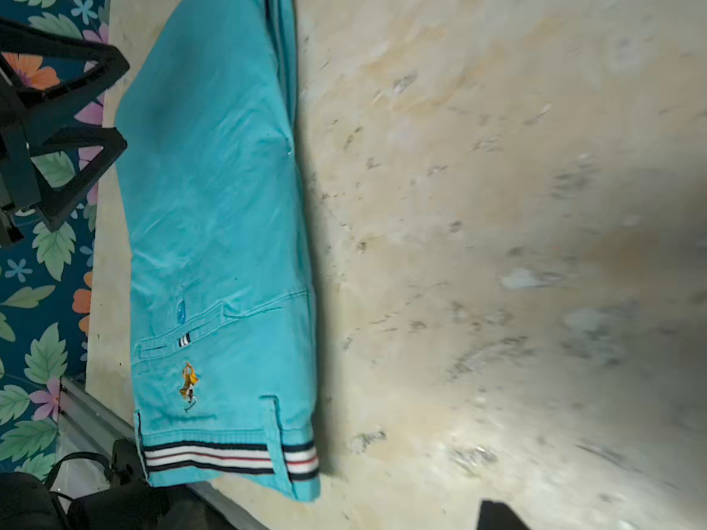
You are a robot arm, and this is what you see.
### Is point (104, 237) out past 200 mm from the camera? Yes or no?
yes

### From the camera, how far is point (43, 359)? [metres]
I'd say 0.520 m.

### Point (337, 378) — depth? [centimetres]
I'd say 22.0 cm.

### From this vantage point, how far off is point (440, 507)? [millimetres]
I'd estimate 180 mm.

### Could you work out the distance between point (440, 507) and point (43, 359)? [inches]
Looks like 22.9 in.

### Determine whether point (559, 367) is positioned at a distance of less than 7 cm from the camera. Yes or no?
no

